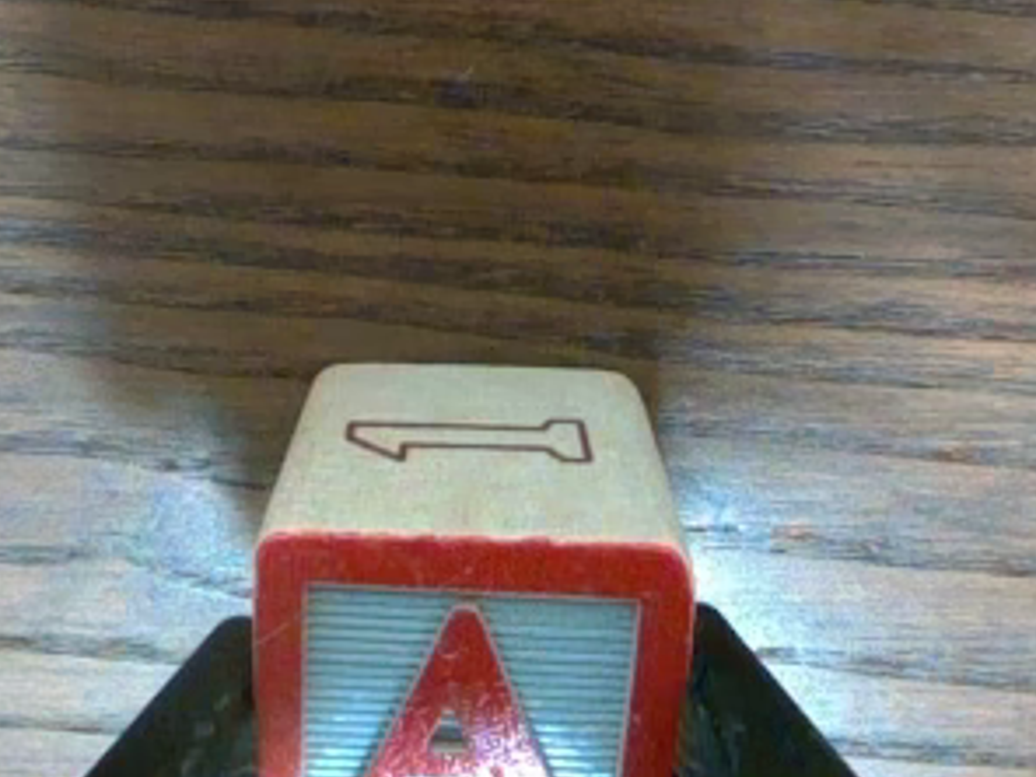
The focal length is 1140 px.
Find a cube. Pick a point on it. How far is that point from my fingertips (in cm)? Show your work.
Where the fingertips would meet: at (431, 680), depth ~ 9.5 cm
Cube: at (470, 554), depth ~ 7.5 cm
Forward = object depth - fingertip depth = 7.5 - 9.5 = -2.0 cm
Right of the fingertips ~ 0.3 cm
Down from the fingertips ~ -1.6 cm
Distance = sqrt(forward**2 + right**2 + down**2) = sqrt((-2.0)**2 + 0.3**2 + (-1.6)**2) = 2.6 cm
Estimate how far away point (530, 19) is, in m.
0.094
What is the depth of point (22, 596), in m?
0.112
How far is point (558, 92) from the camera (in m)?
0.096
